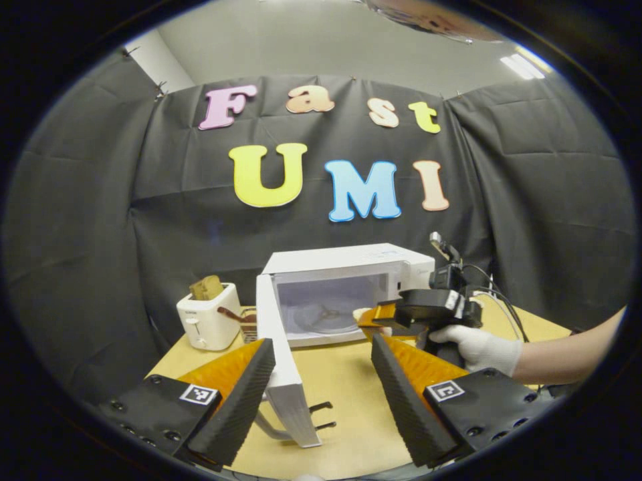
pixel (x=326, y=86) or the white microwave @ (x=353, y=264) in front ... white microwave @ (x=353, y=264)
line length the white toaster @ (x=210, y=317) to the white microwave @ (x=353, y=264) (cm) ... 40
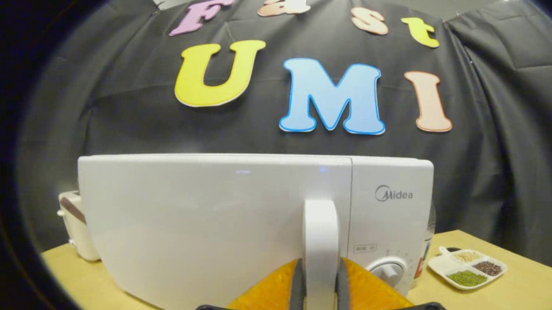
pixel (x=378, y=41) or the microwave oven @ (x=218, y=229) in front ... microwave oven @ (x=218, y=229)
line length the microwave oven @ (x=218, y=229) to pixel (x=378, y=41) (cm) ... 97
